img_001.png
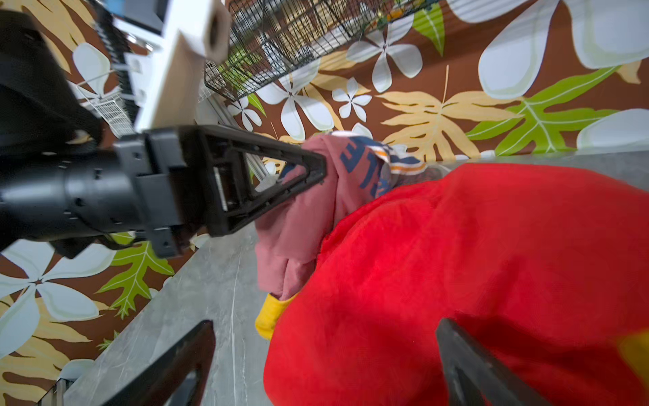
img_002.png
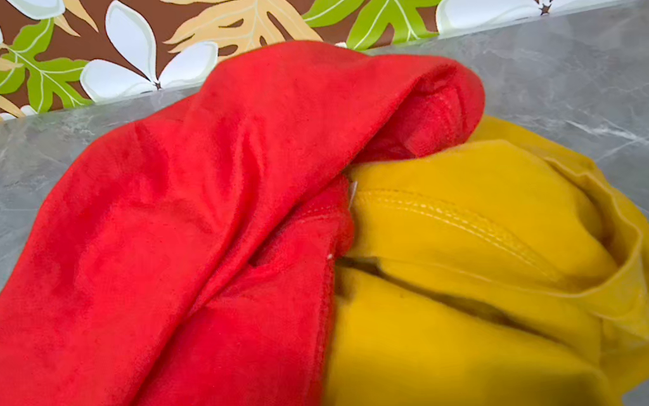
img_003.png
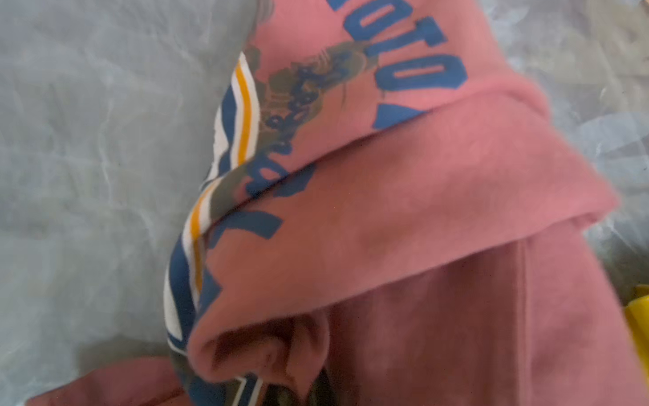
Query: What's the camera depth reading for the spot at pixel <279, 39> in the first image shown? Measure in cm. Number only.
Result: 50.5
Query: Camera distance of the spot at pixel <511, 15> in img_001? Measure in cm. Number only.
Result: 32.1
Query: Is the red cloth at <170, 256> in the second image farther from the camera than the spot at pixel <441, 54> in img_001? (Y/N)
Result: N
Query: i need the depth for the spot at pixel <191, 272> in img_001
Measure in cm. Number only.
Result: 61.7
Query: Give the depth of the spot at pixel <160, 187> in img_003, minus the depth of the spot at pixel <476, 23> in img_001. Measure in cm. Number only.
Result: -21.6
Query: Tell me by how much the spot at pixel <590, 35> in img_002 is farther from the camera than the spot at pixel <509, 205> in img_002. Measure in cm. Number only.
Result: 27.4
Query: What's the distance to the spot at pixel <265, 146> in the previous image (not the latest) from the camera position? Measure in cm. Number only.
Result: 16.1
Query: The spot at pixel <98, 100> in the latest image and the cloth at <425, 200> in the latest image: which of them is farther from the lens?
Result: spot at pixel <98, 100> in the latest image
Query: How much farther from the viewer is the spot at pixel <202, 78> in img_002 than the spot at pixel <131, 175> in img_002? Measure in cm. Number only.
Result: 41.1
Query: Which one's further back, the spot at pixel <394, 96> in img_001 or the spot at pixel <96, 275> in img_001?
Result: spot at pixel <96, 275> in img_001
